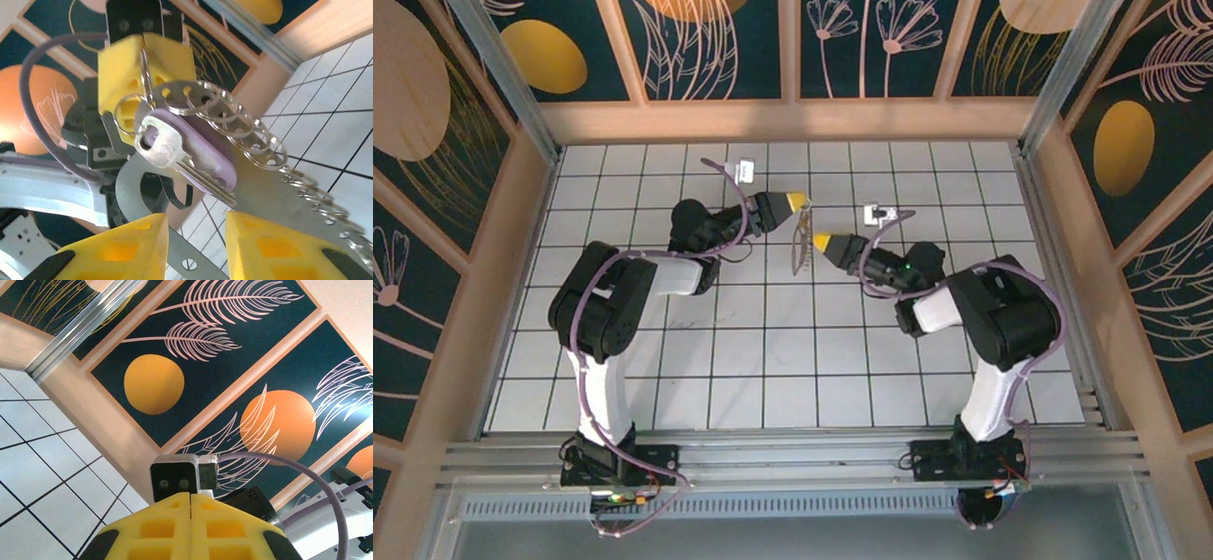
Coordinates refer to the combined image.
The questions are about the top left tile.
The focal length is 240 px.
How far is the keys at pixel (180, 153) beyond where the jaws currently end, along the gripper axis? Answer in a sentence.
Moving straight along its axis, the tool tip reaches the level of the keys at pixel (180, 153) after 2.4 cm.

How do I reposition the tool tip sideways and up or down so it's aimed at the keys at pixel (180, 153)? Answer in a sentence.
Lining the jaws up with the keys at pixel (180, 153) requires a translation of 0.7 cm left and 1.7 cm up.

